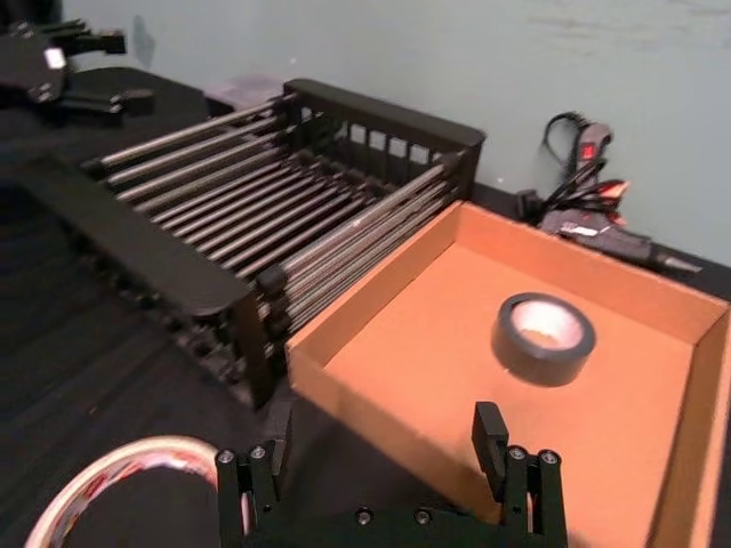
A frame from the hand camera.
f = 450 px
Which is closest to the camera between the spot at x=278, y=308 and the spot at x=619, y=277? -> The spot at x=278, y=308
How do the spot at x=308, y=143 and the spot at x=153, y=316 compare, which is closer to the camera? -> The spot at x=153, y=316
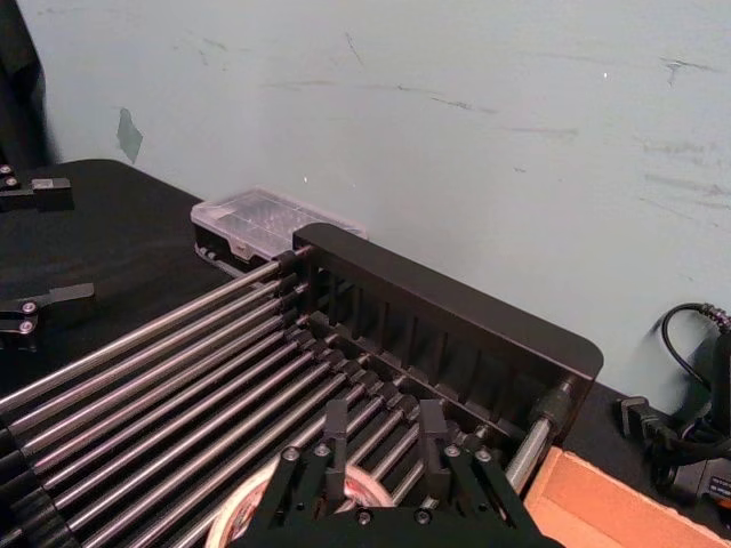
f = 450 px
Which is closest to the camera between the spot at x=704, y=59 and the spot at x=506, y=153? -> The spot at x=704, y=59
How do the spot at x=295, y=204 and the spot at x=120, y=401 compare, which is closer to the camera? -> The spot at x=120, y=401
